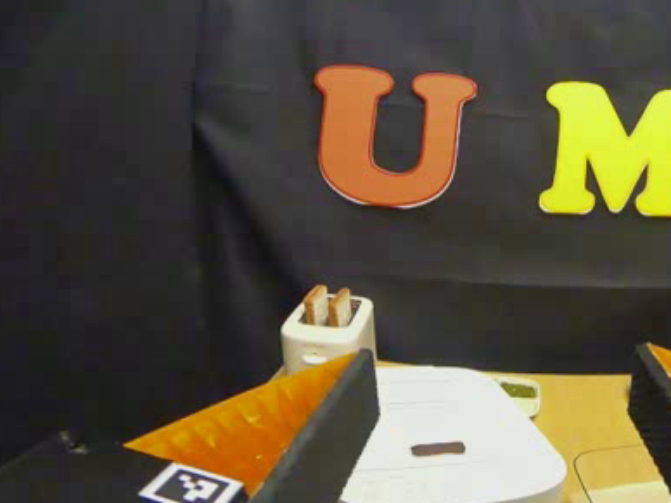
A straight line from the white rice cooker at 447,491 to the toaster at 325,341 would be 37.9 centimetres long.
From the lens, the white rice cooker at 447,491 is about 42.0 centimetres away.
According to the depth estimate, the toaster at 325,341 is 77.7 centimetres from the camera.
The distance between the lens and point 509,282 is 101.9 centimetres.
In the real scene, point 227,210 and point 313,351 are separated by 43.4 centimetres, point to point.
